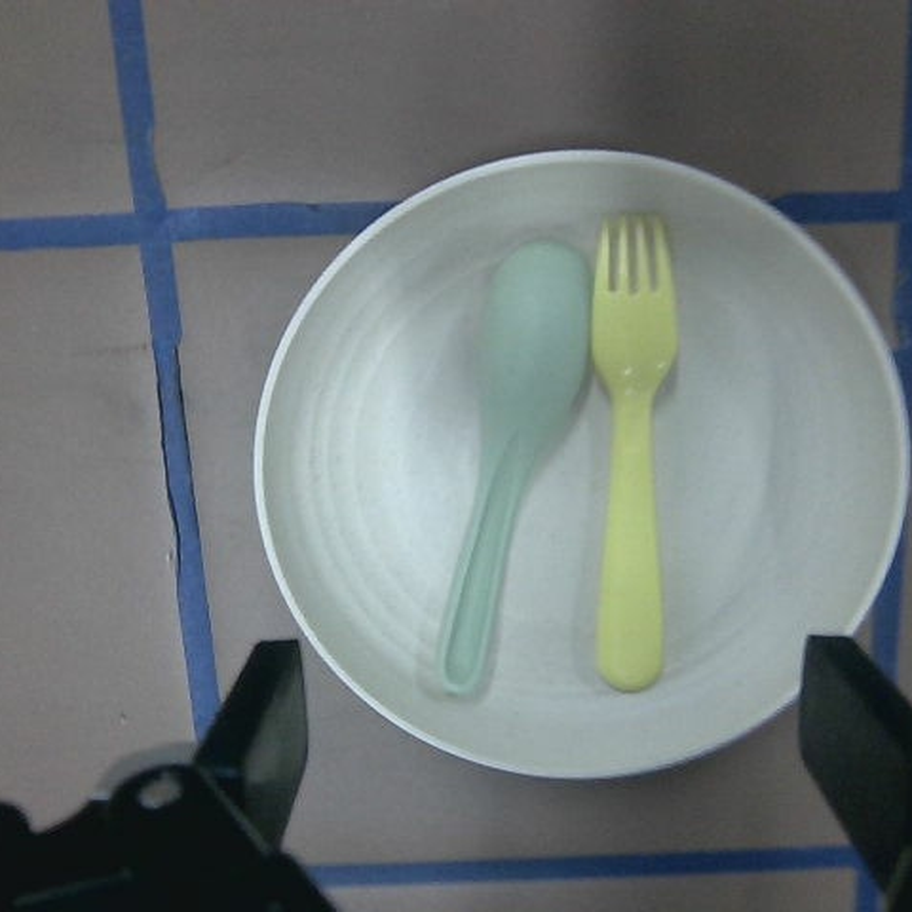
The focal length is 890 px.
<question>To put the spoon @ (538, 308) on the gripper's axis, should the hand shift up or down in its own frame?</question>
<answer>Up.</answer>
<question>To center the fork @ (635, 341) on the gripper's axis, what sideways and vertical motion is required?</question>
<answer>1.2 inches to the right, 1.9 inches up.</answer>
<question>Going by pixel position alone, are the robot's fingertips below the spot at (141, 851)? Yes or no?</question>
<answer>No.</answer>
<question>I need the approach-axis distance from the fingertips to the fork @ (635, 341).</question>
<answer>4.9 inches.</answer>
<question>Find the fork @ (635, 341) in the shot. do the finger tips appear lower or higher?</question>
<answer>Lower.</answer>
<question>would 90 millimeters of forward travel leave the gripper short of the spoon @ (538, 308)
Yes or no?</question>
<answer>Yes.</answer>
